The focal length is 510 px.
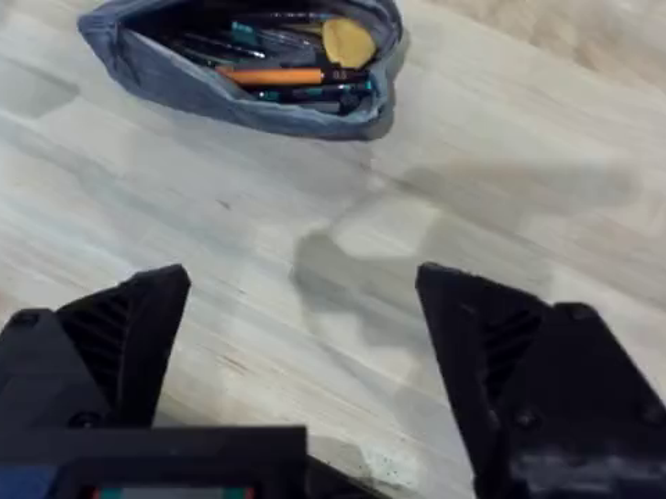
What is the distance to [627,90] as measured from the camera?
38.2 centimetres

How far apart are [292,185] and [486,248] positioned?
6.42 inches

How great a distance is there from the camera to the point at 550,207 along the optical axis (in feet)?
1.308

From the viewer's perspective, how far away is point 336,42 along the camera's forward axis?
0.362m

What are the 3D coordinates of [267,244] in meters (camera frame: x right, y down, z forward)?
(-0.056, -0.004, 0.427)

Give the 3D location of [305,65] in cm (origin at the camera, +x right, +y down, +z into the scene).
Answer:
(-2.0, -13.3, 36.4)

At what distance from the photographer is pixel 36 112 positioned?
0.432 meters

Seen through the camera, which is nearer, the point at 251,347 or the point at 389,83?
the point at 389,83

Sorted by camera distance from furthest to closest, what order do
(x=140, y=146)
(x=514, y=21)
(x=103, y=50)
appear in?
(x=140, y=146), (x=514, y=21), (x=103, y=50)

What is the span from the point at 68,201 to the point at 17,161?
0.061 metres

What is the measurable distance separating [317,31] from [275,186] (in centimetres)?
12.4

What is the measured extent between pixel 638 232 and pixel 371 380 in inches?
9.26

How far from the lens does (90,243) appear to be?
1.456 ft

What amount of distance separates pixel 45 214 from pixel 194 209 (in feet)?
0.472

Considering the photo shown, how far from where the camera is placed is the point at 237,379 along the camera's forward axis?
0.447 metres

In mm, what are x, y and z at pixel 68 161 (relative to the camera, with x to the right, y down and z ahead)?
(-235, -78, 435)

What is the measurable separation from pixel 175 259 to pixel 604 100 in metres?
0.361

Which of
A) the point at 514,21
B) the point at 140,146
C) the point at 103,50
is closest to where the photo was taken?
the point at 103,50

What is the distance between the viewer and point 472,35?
38.8cm

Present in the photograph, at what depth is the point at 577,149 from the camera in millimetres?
391

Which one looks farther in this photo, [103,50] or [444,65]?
[444,65]

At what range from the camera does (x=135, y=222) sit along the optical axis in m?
0.437

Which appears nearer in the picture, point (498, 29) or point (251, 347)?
point (498, 29)
